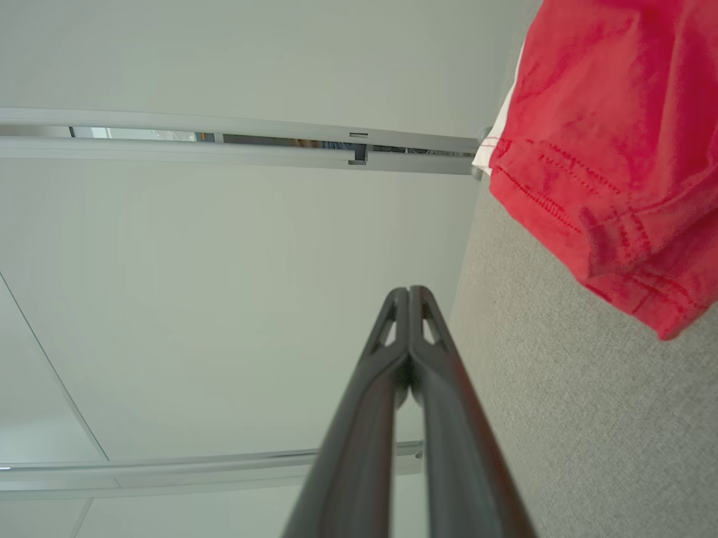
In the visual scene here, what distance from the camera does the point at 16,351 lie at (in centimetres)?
98.8

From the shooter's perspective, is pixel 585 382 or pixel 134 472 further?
pixel 134 472

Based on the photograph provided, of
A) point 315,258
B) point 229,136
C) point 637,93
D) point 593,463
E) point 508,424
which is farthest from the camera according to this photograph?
point 315,258

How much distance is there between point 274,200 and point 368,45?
0.350m

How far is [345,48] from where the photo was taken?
64.2cm

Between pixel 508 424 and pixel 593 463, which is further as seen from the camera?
pixel 508 424

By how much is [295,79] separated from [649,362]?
0.682 m

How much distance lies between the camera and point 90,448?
122.6cm

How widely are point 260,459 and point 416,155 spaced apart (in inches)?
43.42

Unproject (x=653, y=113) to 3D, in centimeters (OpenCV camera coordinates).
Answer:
(10.1, -5.4, 11.5)

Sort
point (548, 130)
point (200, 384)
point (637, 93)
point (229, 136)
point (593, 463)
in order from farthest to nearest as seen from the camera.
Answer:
1. point (200, 384)
2. point (229, 136)
3. point (593, 463)
4. point (548, 130)
5. point (637, 93)

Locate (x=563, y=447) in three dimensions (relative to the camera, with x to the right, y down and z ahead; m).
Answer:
(0.136, 0.120, 0.231)

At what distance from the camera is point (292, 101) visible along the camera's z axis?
0.690 metres

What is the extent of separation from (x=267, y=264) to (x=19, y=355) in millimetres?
708

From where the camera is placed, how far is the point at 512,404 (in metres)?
0.297

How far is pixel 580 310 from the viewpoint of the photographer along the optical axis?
220 mm

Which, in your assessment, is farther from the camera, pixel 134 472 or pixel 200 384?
pixel 134 472

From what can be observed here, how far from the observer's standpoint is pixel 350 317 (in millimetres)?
976

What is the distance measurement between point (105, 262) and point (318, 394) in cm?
65.2

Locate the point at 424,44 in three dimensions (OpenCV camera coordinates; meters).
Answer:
(0.116, -0.399, 0.640)

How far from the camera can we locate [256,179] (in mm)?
770

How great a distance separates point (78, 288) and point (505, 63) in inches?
40.64

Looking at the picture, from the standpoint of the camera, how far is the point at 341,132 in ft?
2.369
